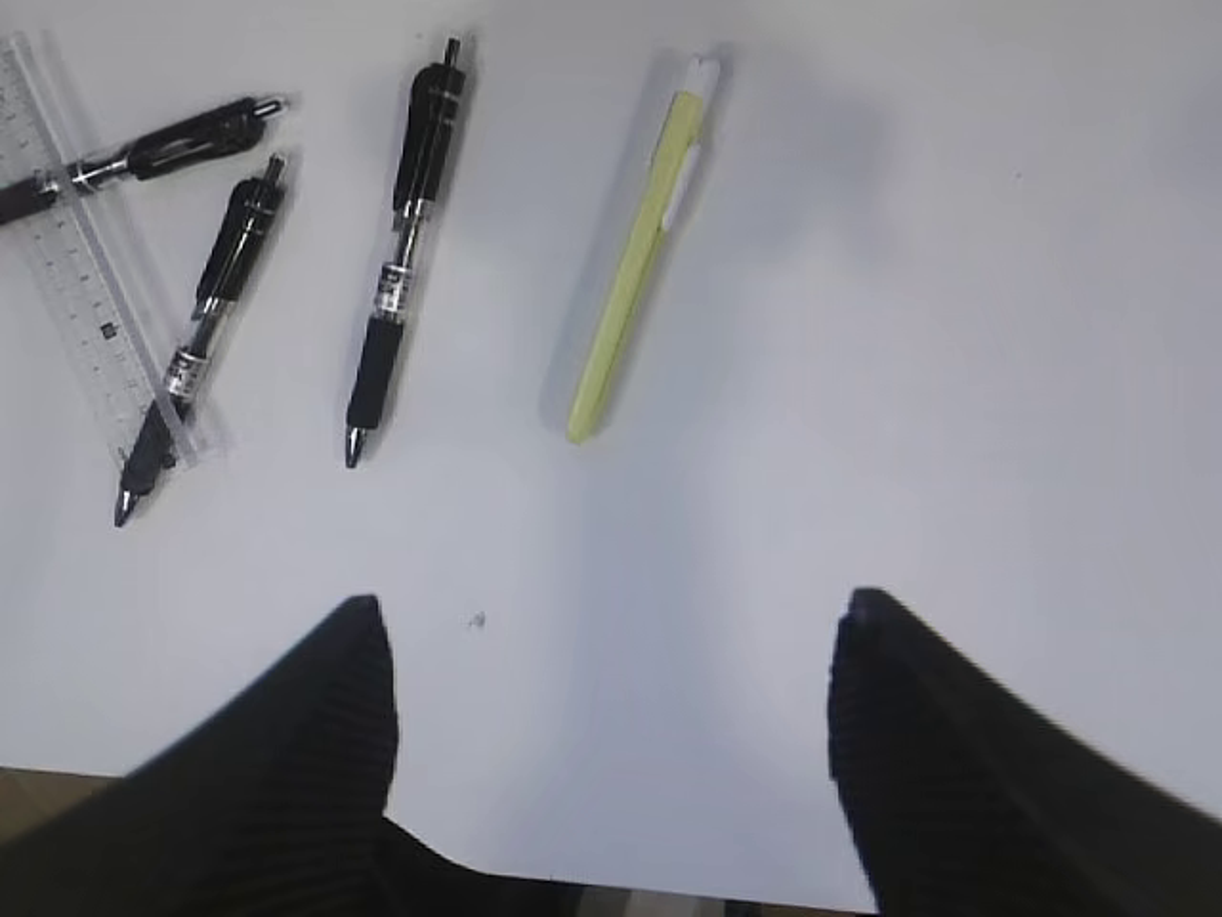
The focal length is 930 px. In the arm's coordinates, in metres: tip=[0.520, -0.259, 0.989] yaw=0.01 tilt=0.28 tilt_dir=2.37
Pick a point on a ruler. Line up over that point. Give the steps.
Ruler: pixel (90, 306)
Spot straight below the gripper: (714, 365)
Offset right in the image: about -0.228 m
Offset up in the image: about 0.015 m
Image right, in the arm's axes = (cos(yaw), sin(yaw)) = (cos(0.01), sin(0.01)) = (1.000, 0.010)
Image up, in the arm's axes = (-sin(yaw), cos(yaw)) = (-0.010, 1.000)
Move = offset right * image right + offset up * image up = -0.228 * (1.000, 0.010) + 0.015 * (-0.010, 1.000) = (-0.228, 0.013) m
Target = tip + move = (0.520, -0.259) + (-0.228, 0.013) = (0.292, -0.246) m
Length of the move = sqrt((-0.228)^2 + 0.013^2) = 0.228 m
Lined up to begin with (within 0.02 m)? 0.228 >= 0.02, so no
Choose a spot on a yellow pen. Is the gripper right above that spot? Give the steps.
Yellow pen: pixel (676, 153)
Spot straight below the gripper: (714, 365)
Offset right in the image: about -0.012 m
Offset up in the image: about 0.067 m
Image right, in the arm's axes = (cos(yaw), sin(yaw)) = (cos(0.01), sin(0.01)) = (1.000, 0.010)
Image up, in the arm's axes = (-sin(yaw), cos(yaw)) = (-0.010, 1.000)
Move = offset right * image right + offset up * image up = -0.012 * (1.000, 0.010) + 0.067 * (-0.010, 1.000) = (-0.013, 0.067) m
Target = tip + move = (0.520, -0.259) + (-0.013, 0.067) = (0.507, -0.192) m
Length of the move = sqrt((-0.013)^2 + 0.067^2) = 0.068 m
Lined up (within 0.02 m)? 0.068 >= 0.02, so no
